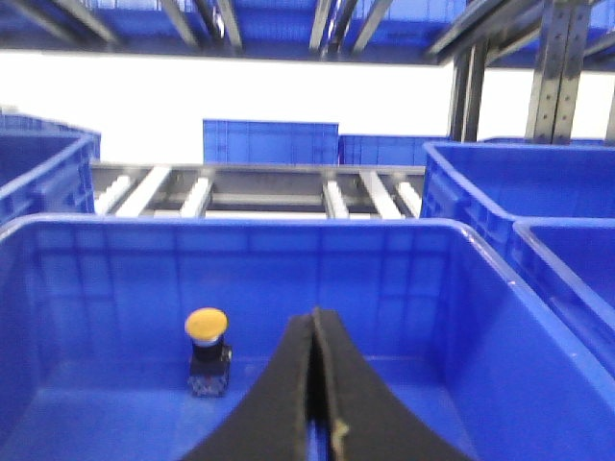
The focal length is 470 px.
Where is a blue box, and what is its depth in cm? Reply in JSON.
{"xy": [232, 141], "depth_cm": 115.6}
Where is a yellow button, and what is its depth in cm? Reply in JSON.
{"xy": [208, 322], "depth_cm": 41.8}
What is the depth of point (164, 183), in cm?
89.5
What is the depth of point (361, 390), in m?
0.080
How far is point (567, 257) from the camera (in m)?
0.456
